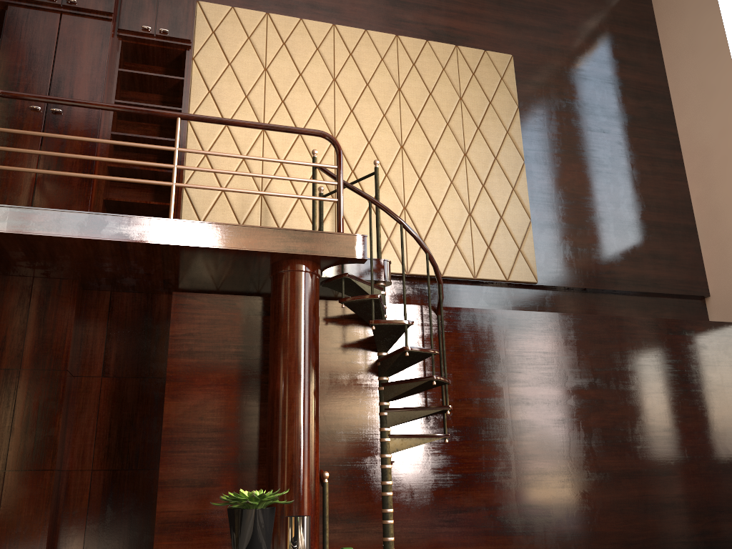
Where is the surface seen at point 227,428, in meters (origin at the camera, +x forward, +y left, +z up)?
(3.91, 0.85, -0.95)

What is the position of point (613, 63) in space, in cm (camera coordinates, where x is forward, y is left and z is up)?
(664, -259, 220)

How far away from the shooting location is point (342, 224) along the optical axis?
13.3 feet

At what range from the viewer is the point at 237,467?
152 inches

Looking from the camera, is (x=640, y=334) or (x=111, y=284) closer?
(x=111, y=284)

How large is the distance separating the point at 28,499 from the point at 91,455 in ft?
1.51

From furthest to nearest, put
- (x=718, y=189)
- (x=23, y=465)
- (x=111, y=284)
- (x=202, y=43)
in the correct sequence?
(x=718, y=189), (x=202, y=43), (x=111, y=284), (x=23, y=465)

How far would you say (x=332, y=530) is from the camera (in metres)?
3.90

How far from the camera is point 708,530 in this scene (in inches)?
181

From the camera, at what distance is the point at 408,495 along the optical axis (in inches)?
161

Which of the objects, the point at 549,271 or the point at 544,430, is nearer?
the point at 544,430

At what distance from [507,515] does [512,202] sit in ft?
8.93

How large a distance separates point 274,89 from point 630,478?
4140 mm

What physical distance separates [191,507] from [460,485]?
1.72 metres

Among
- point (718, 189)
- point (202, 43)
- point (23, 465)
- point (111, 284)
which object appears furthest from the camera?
point (718, 189)

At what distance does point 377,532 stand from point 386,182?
280cm

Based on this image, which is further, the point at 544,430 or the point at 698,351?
the point at 698,351

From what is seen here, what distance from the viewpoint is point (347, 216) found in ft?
17.1

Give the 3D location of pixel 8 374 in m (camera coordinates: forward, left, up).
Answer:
(3.96, 2.23, -0.63)

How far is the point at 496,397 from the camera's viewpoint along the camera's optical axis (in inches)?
176

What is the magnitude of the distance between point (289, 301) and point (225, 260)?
0.48 metres

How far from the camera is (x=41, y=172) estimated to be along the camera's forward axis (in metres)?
3.64

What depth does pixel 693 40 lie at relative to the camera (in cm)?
646
